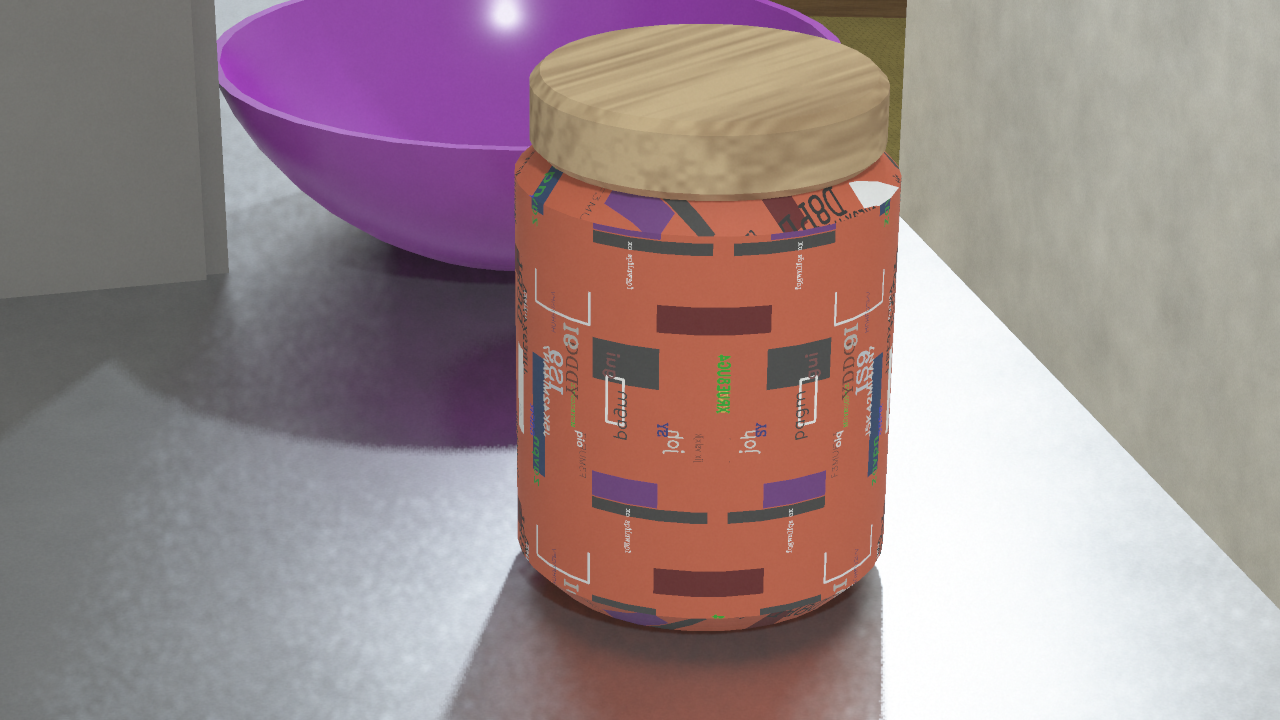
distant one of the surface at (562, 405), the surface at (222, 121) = The surface at (222, 121)
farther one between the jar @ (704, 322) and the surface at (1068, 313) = The surface at (1068, 313)
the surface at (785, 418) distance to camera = 19.7 in
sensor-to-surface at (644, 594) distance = 20.2 in
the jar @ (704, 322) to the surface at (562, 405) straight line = 1.4 in
